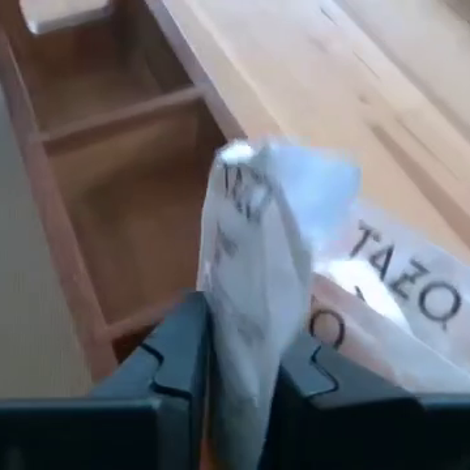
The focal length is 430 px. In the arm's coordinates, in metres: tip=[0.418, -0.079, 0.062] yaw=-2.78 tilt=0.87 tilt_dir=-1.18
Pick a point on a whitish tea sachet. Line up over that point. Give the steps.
Whitish tea sachet: pixel (251, 261)
Where the gripper would land: (223, 308)
Gap right in the picture ≈ 0.002 m
Gap up in the picture ≈ -0.006 m (measured in the arm's xy plane; from this camera angle, the point appears above the landing spot)
Picture right, in the arm's axes = (cos(yaw), sin(yaw)) = (cos(-2.78), sin(-2.78)) = (-0.935, -0.354)
Picture up, in the arm's axes = (-sin(yaw), cos(yaw)) = (0.354, -0.935)
Move = gap right · picture right + gap up · picture up = 0.002 · (-0.935, -0.354) + (-0.006) · (0.354, -0.935) = (-0.004, 0.005) m
Goal = tip + move = (0.418, -0.079) + (-0.004, 0.005) = (0.414, -0.074) m
Distance to move = √((-0.004)² + 0.005²) = 0.006 m
Lined up before moving (within 0.02 m)? 0.006 < 0.02, so yes
